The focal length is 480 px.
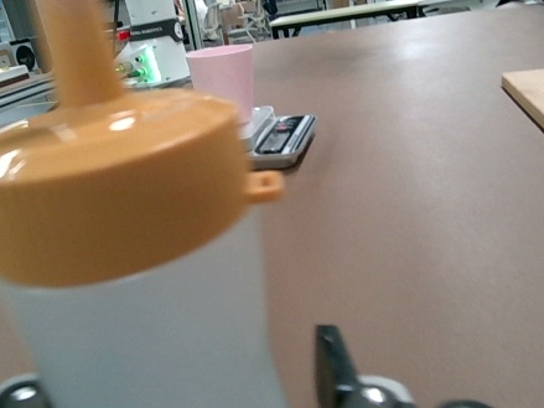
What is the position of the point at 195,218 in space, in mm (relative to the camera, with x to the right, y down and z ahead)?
(-13, 2, 78)

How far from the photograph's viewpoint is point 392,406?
0.113 m

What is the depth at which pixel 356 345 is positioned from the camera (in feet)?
0.825

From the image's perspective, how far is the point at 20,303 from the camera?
0.081m

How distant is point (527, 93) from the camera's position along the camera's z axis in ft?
1.862

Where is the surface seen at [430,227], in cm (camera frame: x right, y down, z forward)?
(11.2, 1.6, 34.9)

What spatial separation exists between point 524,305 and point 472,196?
0.453 ft

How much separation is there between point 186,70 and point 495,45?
26.72 inches

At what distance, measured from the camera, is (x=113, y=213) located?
71 mm

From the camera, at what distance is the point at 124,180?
0.070 metres

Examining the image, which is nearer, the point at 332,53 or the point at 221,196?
the point at 221,196

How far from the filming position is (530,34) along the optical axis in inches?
39.72

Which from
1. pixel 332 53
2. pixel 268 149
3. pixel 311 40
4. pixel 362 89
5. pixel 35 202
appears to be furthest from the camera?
pixel 311 40

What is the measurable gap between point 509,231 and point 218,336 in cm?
29.3

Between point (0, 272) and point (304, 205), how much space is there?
0.343m

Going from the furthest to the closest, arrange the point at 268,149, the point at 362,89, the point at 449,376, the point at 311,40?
the point at 311,40, the point at 362,89, the point at 268,149, the point at 449,376

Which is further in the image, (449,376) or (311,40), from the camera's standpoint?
(311,40)

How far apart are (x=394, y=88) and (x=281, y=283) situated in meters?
0.532

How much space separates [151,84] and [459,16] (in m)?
1.006

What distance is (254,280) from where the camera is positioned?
105mm

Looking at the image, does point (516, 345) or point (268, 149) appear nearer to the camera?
point (516, 345)

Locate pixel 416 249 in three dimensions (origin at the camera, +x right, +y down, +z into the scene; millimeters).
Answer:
(95, 30, 324)

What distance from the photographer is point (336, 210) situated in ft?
1.294
